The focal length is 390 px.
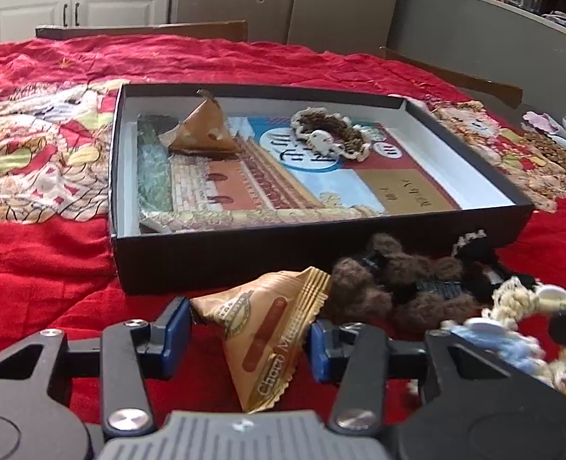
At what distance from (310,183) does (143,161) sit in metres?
0.129

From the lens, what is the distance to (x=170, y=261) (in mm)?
183

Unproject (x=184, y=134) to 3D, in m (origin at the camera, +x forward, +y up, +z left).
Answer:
(0.292, 0.075, 0.076)

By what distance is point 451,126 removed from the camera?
505mm

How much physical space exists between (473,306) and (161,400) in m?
0.167

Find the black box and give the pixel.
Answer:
(301, 260)

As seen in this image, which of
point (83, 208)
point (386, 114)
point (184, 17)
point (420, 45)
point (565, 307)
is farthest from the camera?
point (420, 45)

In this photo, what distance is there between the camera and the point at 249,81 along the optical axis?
47.5 centimetres

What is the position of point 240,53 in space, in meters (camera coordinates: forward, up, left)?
(0.569, 0.279, 0.063)

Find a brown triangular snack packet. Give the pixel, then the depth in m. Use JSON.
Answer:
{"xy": [270, 334], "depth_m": 0.133}

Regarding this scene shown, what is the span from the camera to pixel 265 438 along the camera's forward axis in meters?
0.057

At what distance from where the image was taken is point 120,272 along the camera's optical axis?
178 mm

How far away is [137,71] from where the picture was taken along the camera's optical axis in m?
0.454

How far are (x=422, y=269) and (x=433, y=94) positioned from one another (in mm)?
507

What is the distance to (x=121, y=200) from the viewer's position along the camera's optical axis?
224 mm

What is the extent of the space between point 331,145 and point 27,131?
28.1 centimetres

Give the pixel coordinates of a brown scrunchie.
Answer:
(330,135)

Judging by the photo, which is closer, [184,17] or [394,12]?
[184,17]

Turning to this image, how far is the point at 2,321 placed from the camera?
0.156 metres

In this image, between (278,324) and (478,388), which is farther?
(278,324)
